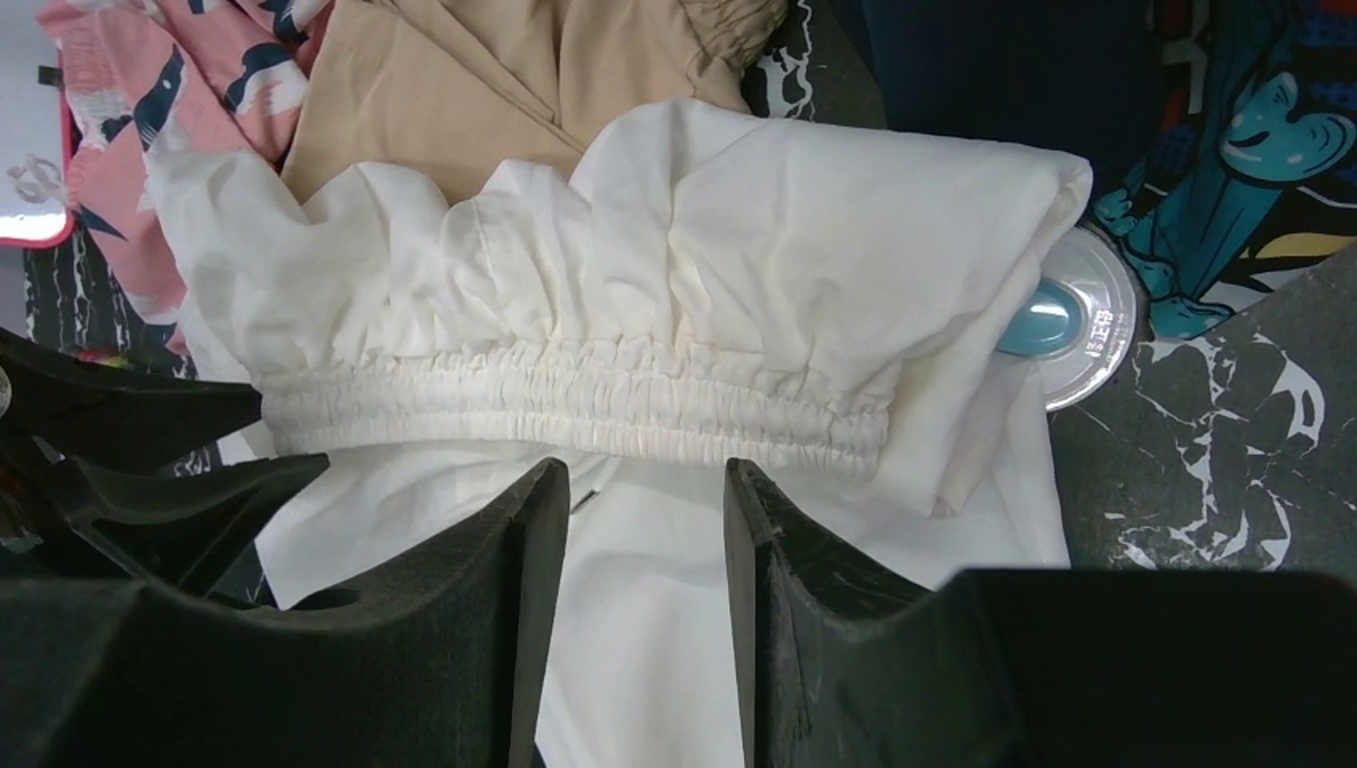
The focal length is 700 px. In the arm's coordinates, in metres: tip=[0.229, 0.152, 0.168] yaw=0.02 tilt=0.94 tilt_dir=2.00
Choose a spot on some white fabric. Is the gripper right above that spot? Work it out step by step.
White fabric: pixel (746, 296)
Spot straight below the gripper: (770, 438)
Gap right in the image ≈ -0.005 m
Gap up in the image ≈ 0.044 m
Image right, in the arm's axes = (cos(yaw), sin(yaw)) = (cos(0.02), sin(0.02)) = (1.000, 0.020)
Image up, in the arm's axes = (-sin(yaw), cos(yaw)) = (-0.020, 1.000)
Move = gap right × image right + gap up × image up = -0.005 × (1.000, 0.020) + 0.044 × (-0.020, 1.000) = (-0.006, 0.044) m
Target = tip + move = (0.229, 0.152) + (-0.006, 0.044) = (0.223, 0.196) m
Length of the move = √((-0.006)² + 0.044²) = 0.044 m
Lined up (within 0.02 m)? 0.044 ≥ 0.02, so no
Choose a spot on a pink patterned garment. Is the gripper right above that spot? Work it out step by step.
Pink patterned garment: pixel (181, 68)
Spot straight below the gripper: (770, 438)
Gap right in the image ≈ -0.352 m
Gap up in the image ≈ 0.192 m
Image right, in the arm's axes = (cos(yaw), sin(yaw)) = (cos(0.02), sin(0.02)) = (1.000, 0.020)
Image up, in the arm's axes = (-sin(yaw), cos(yaw)) = (-0.020, 1.000)
Move = gap right × image right + gap up × image up = -0.352 × (1.000, 0.020) + 0.192 × (-0.020, 1.000) = (-0.356, 0.185) m
Target = tip + move = (0.229, 0.152) + (-0.356, 0.185) = (-0.127, 0.337) m
Length of the move = √((-0.356)² + 0.185²) = 0.401 m
Lined up (within 0.02 m)? 0.401 ≥ 0.02, so no
